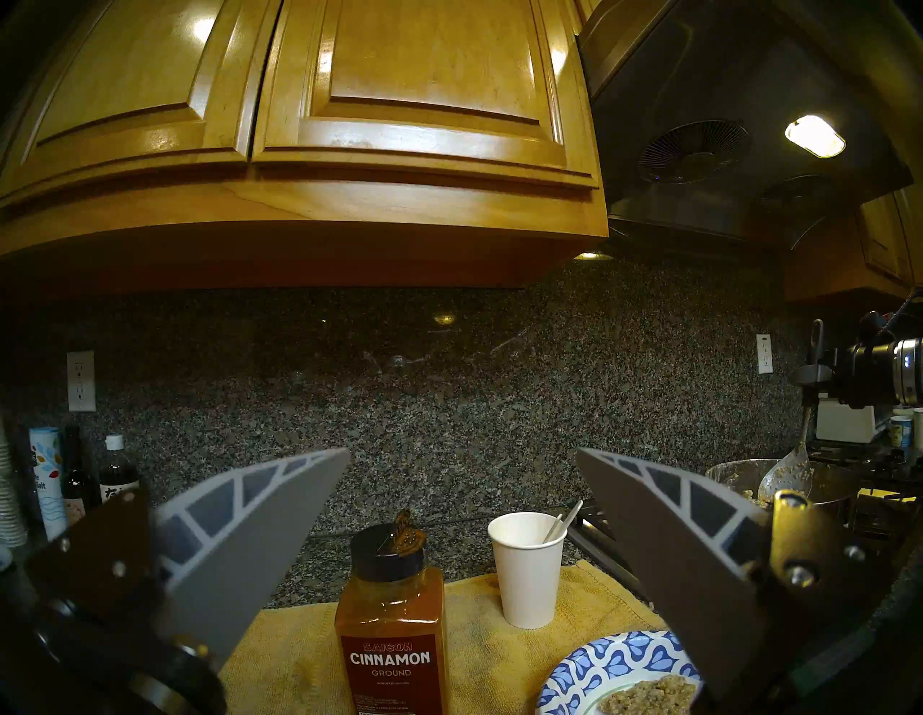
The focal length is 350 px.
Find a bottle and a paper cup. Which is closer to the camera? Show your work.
Bottle: at (389, 621), depth ≈ 21.3 cm
Paper cup: at (527, 562), depth ≈ 34.2 cm
Depths: 21.3 < 34.2
Closer to the camera: bottle
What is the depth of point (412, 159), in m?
0.371
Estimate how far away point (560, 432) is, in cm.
72.2
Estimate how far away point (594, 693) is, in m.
0.236
